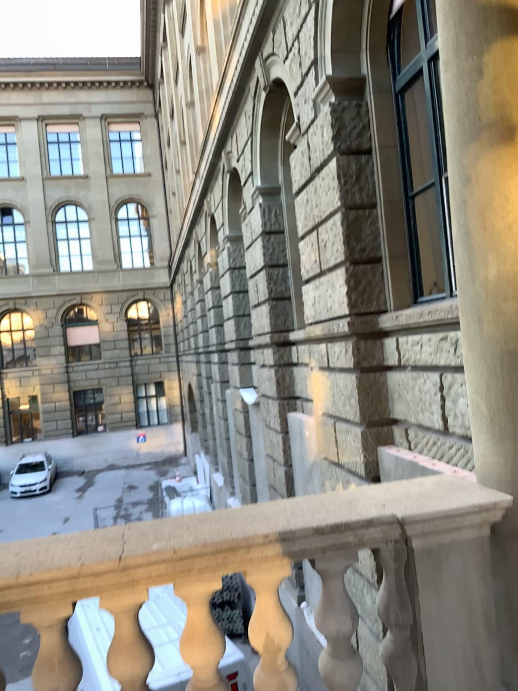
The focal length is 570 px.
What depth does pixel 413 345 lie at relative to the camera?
4.52 m

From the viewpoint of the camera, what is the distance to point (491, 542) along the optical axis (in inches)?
80.1

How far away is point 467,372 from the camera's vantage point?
82.9 inches

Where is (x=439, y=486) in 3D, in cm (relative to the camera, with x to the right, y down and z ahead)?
(63, 51, 200)

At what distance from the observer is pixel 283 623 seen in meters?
1.86

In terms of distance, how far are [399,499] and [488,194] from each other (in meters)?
1.08

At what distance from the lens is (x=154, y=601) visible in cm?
179

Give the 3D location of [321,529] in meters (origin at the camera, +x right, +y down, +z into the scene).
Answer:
(0.20, 0.60, 1.80)

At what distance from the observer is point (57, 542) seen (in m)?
1.75

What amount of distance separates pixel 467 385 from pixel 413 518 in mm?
557

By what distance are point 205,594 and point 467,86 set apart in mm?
1943

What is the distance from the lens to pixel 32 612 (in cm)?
170

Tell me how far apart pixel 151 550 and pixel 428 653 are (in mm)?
981

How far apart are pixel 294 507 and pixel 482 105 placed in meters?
1.52

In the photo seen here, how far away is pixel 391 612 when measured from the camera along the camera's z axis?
6.39 feet

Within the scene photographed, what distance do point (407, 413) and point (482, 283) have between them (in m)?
2.79

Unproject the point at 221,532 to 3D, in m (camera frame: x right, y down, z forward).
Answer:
(-0.11, 0.60, 1.77)

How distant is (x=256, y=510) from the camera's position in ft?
6.14
